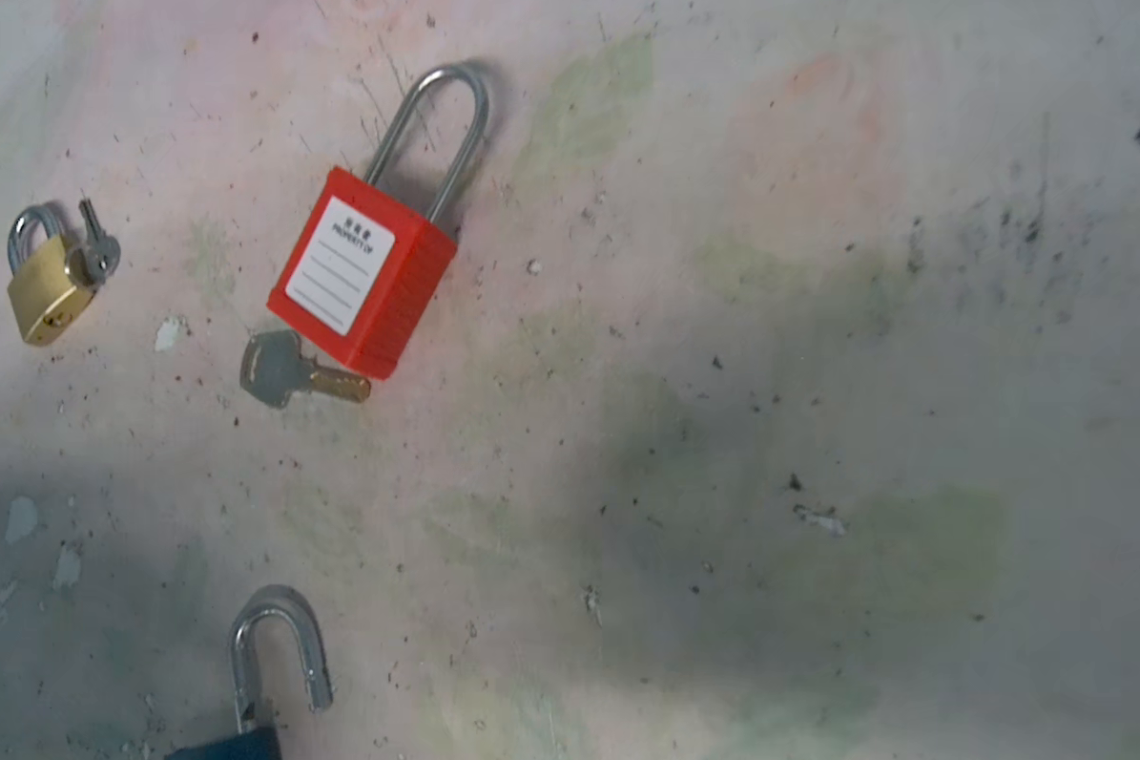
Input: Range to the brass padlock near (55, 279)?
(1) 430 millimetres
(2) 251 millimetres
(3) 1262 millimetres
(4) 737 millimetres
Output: 2
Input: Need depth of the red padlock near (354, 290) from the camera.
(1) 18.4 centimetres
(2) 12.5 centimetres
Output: 1
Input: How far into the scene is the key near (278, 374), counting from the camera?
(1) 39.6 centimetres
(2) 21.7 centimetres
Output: 2
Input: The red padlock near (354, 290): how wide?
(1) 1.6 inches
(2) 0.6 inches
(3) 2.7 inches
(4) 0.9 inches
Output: 1
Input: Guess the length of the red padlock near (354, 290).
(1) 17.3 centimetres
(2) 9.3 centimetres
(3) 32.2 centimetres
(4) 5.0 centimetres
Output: 2
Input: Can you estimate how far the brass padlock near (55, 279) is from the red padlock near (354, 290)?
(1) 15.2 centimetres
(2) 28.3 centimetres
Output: 1
